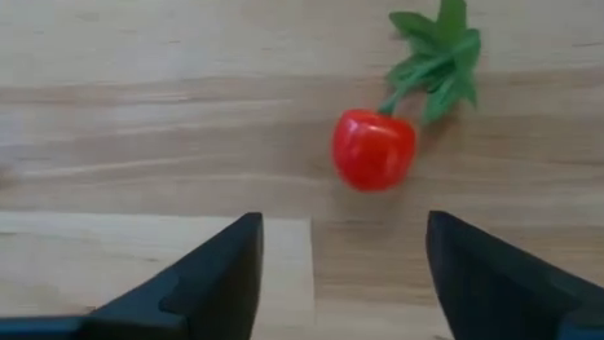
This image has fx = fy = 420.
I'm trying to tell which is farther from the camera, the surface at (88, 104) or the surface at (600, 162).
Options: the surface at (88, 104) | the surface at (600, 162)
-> the surface at (88, 104)
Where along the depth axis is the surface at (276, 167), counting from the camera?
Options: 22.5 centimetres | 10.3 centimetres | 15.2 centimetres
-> 15.2 centimetres
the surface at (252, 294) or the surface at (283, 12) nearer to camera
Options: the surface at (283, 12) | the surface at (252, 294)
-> the surface at (252, 294)
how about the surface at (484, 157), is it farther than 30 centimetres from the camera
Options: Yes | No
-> No
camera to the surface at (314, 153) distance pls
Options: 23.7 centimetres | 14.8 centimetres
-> 14.8 centimetres
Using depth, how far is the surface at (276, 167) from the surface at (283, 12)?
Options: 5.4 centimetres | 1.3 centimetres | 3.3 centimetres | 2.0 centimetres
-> 5.4 centimetres
